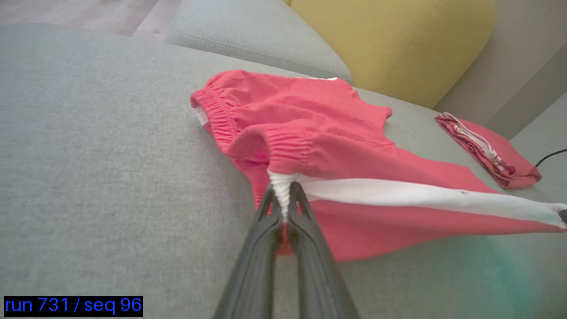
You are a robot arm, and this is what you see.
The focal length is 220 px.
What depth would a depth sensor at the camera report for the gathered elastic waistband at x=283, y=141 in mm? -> 104 mm
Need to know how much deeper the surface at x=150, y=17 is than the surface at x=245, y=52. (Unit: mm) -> 838 mm
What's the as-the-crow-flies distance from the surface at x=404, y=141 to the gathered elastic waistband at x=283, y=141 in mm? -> 303 mm
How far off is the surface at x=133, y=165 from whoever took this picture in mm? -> 167 mm
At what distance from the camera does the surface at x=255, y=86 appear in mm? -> 256 mm
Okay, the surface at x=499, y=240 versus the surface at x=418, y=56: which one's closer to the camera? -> the surface at x=499, y=240
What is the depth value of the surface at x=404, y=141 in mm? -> 338 mm
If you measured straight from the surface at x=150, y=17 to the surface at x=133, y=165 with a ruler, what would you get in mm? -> 1761 mm
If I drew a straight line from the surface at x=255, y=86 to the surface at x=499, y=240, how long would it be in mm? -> 364 mm
